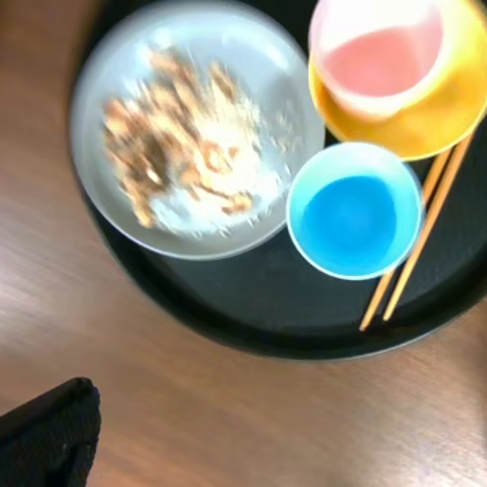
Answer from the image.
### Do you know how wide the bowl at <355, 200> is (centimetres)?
A grasp on the bowl at <355, 200> requires a jaw opening of about 7.6 cm.

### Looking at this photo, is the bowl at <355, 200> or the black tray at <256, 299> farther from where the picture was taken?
Seen from the camera, of the bowl at <355, 200> and the black tray at <256, 299> the further one is the black tray.

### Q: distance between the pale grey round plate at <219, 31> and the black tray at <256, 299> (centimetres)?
The straight-line distance between the pale grey round plate at <219, 31> and the black tray at <256, 299> is 20.7 cm.

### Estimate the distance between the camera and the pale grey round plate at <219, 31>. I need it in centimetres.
From where the picture was taken, the pale grey round plate at <219, 31> is about 33.4 cm away.

